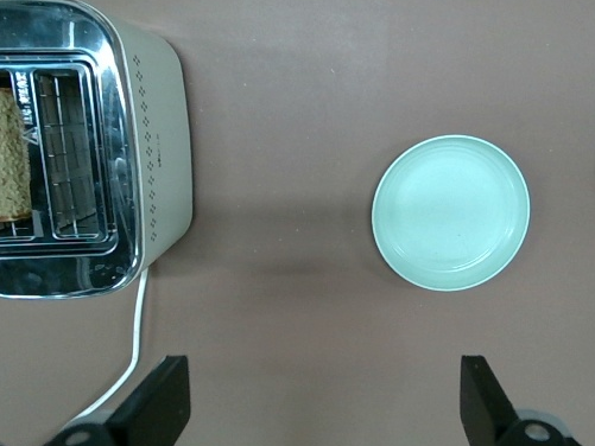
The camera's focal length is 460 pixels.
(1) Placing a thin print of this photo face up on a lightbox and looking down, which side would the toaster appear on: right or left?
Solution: Left
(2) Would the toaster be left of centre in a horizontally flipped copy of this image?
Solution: No
